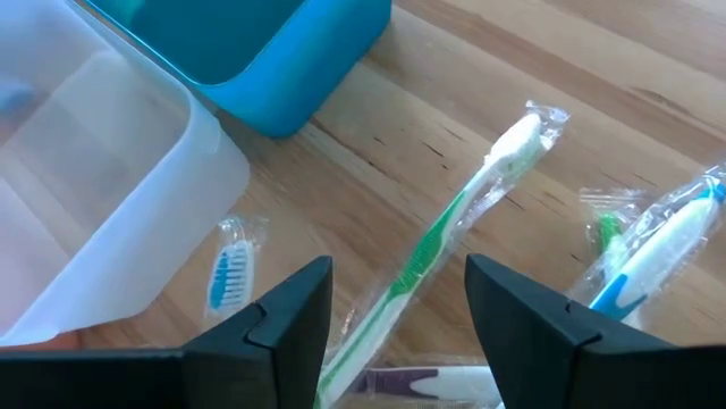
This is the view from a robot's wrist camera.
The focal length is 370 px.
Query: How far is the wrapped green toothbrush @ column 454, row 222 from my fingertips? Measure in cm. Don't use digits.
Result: seven centimetres
